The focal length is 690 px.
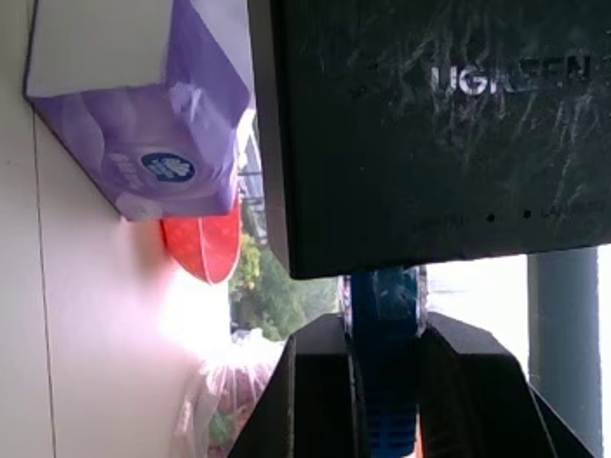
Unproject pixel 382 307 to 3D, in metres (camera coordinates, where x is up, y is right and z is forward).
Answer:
(-0.010, 0.009, 0.084)

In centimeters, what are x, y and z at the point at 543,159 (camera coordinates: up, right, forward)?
(0.7, 2.6, 7.8)

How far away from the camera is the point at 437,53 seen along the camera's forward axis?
0.074 m

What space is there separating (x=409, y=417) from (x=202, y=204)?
31.7 centimetres

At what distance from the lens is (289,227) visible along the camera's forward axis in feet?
0.247

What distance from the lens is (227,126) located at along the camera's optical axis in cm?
36.0

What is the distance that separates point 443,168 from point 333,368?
0.084ft

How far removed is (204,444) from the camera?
45.5 centimetres

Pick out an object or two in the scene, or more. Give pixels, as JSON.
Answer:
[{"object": "blue Ethernet cable", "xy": [385, 331]}]

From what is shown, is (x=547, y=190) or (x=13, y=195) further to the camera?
(x=13, y=195)

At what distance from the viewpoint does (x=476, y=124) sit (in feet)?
0.249

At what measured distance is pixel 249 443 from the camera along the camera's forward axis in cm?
6.9

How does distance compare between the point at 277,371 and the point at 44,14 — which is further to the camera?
the point at 44,14

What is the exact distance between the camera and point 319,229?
0.075 meters

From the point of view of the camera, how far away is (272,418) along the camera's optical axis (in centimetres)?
7.2

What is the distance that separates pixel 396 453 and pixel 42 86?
245mm

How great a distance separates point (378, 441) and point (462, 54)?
0.049 m
